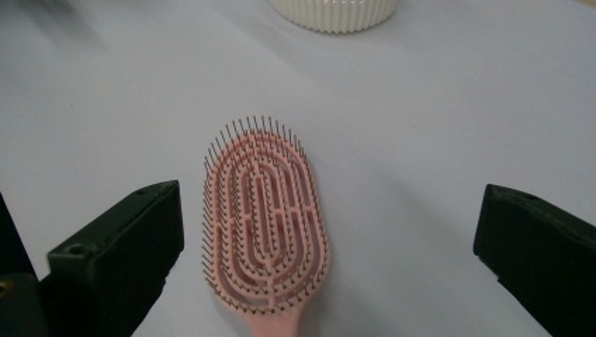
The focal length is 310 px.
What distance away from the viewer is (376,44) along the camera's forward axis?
284 mm

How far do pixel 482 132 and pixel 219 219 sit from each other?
0.647ft

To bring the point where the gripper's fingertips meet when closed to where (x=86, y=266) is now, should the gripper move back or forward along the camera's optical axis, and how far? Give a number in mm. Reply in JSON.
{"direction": "back", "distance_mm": 58}

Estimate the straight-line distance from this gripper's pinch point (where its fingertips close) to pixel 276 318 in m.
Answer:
0.081

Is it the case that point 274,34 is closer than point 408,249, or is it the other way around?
point 408,249

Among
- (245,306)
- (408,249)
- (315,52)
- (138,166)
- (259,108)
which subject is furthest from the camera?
(315,52)

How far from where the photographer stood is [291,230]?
0.183 metres

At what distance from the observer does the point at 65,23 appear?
0.332 metres

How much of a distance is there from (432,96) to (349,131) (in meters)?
0.077

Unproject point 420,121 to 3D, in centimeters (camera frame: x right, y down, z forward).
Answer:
(9.4, -3.6, 23.3)

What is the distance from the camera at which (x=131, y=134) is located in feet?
0.797

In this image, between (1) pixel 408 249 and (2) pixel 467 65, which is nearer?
(1) pixel 408 249

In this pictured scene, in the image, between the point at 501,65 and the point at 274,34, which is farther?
the point at 274,34

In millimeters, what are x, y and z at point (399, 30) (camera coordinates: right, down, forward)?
(98, -133, 292)

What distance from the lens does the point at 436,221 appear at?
0.625ft

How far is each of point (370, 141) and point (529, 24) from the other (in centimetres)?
21.1

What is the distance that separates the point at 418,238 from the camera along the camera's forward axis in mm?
185

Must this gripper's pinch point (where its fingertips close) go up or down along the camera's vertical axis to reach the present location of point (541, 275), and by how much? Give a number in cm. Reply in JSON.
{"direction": "down", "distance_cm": 1.8}

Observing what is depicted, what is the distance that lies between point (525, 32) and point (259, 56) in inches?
9.73

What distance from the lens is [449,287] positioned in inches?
6.67

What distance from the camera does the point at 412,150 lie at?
0.719 ft

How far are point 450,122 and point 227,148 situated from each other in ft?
0.550

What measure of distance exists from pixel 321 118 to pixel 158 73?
0.521ft

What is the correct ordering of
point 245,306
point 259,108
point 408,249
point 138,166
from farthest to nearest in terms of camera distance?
point 259,108, point 138,166, point 408,249, point 245,306

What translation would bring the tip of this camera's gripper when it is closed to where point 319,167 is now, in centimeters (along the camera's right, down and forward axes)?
(0.7, -0.7, 10.4)

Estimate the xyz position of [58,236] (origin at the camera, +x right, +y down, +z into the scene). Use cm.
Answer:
(-15.7, 4.5, 20.0)

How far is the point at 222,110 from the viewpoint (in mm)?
251
